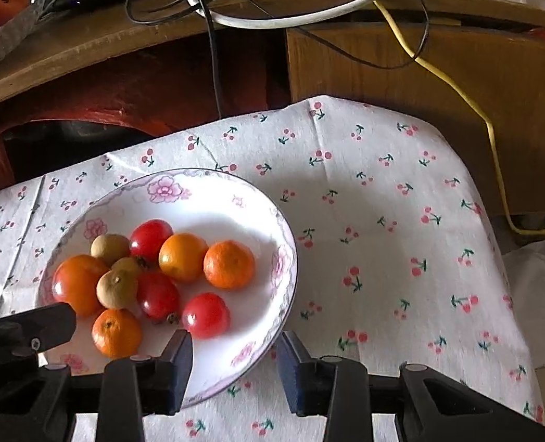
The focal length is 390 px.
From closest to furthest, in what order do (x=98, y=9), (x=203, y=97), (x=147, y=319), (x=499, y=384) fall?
1. (x=499, y=384)
2. (x=147, y=319)
3. (x=98, y=9)
4. (x=203, y=97)

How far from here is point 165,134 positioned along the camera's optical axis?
0.382 meters

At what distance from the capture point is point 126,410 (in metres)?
0.066

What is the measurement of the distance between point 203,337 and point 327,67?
9.42 inches

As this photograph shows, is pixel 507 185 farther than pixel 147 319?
Yes

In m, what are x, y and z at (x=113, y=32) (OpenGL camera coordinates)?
(-0.123, 0.155, -0.268)

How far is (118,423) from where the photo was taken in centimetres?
6.1

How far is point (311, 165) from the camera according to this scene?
1.025 feet

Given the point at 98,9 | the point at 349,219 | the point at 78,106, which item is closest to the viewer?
the point at 349,219

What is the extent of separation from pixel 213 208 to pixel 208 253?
55mm

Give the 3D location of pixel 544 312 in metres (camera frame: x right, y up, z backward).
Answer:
(0.422, -0.128, -0.477)

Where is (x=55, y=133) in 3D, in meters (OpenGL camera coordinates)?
(-0.262, 0.113, -0.415)

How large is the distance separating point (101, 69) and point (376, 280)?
1.237 ft

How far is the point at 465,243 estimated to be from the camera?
24.8cm

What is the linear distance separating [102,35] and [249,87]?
21.6 cm

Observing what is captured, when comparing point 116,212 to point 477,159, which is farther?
point 477,159

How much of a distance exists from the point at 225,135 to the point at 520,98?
29.3 cm

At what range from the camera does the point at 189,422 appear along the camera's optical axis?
0.204 m

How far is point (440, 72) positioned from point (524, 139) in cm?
15.1

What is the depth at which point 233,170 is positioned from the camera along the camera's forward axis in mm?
325

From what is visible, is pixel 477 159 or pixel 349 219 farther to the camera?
pixel 477 159

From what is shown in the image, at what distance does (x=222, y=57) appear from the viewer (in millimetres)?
464

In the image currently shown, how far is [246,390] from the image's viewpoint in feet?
0.698
